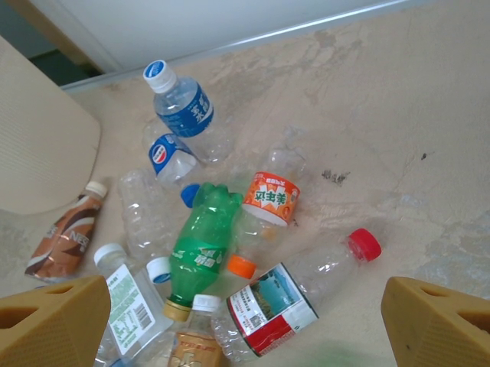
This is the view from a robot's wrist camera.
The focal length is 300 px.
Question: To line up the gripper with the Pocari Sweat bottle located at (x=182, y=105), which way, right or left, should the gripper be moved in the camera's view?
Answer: left

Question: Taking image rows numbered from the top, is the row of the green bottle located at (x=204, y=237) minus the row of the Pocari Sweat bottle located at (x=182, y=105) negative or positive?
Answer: positive

